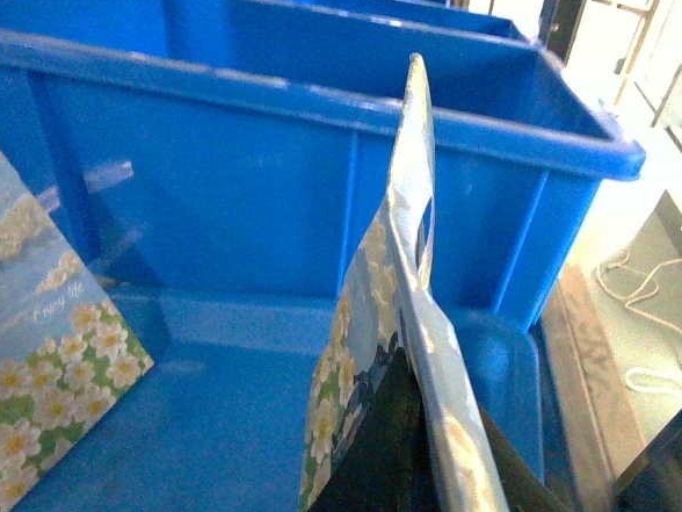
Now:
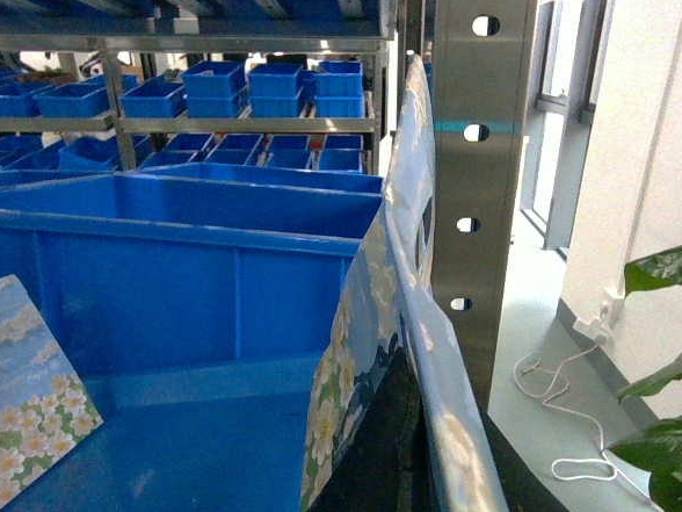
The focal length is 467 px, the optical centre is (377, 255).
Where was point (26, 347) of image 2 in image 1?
[26, 267]
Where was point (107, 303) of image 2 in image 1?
[149, 194]
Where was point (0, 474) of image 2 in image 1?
[4, 461]
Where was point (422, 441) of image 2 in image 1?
on the gripper
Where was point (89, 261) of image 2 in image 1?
[118, 127]
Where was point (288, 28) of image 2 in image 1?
out of view
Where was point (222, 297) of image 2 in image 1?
[324, 205]
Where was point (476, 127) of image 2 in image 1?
out of view
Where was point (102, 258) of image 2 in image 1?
[137, 123]
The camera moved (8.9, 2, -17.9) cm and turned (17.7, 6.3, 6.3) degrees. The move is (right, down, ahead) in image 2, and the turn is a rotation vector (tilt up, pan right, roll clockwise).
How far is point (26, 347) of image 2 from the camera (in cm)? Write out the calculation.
In image 1: (26, 267)
Lens distortion: small
With the camera's turn undone = (26, 267) rotated by (-17.7, -6.3, -6.3) degrees = (-82, 477)
Parallax in y = 477 − 347 = 130 px
Pixels from centre = 477 − 255 = 222 px
Depth = (focal length × move down − pixels from centre × move ahead) ÷ parallax = (467 × 2 − 222 × (-17.9)) ÷ 130 = (934 − (-3973.8)) ÷ 130 = 4907.8 ÷ 130 = 37.8 cm
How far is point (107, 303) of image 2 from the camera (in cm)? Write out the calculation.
In image 1: (149, 194)
Lens distortion: small
With the camera's turn undone = (149, 194) rotated by (-17.7, -6.3, -6.3) degrees = (79, 371)
Parallax in y = 371 − 303 = 68 px
Pixels from centre = 371 − 255 = 116 px
Depth = (focal length × move down − pixels from centre × move ahead) ÷ parallax = (467 × 2 − 116 × (-17.9)) ÷ 68 = (934 − (-2076.4)) ÷ 68 = 3010.4 ÷ 68 = 44.3 cm
